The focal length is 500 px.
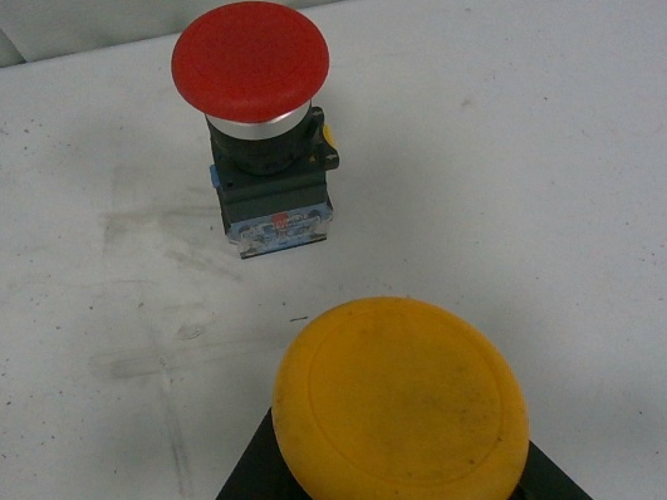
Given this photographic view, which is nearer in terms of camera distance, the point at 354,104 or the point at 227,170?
the point at 227,170

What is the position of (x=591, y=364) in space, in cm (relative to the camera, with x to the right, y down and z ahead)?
(8.3, 3.7, 16.2)

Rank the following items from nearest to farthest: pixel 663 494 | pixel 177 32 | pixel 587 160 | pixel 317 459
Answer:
1. pixel 317 459
2. pixel 663 494
3. pixel 587 160
4. pixel 177 32

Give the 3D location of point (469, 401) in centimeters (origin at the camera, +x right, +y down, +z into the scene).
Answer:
(1.9, 2.1, 6.9)

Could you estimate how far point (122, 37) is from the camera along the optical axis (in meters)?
0.225

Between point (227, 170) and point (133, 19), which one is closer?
point (227, 170)

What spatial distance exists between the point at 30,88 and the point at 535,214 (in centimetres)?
21.8

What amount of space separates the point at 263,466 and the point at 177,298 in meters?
0.112

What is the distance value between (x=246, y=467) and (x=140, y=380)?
0.102m

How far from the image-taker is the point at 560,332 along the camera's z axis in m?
0.167

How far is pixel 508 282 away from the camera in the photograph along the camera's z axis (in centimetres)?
17.6

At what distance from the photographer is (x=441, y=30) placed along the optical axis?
0.237 m

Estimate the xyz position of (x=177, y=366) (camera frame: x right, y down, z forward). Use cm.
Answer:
(-5.1, 3.8, 15.9)

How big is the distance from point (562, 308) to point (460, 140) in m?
0.078

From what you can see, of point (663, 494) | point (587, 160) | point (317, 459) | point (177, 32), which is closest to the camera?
point (317, 459)

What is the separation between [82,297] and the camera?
17.0 cm

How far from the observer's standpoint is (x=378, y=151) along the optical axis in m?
0.203

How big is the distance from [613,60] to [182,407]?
23.0 cm

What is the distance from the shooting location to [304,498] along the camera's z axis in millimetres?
76

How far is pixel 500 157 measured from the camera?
20.2 centimetres

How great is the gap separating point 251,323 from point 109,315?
0.161 feet

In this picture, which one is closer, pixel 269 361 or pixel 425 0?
pixel 269 361

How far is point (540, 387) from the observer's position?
15.8 cm
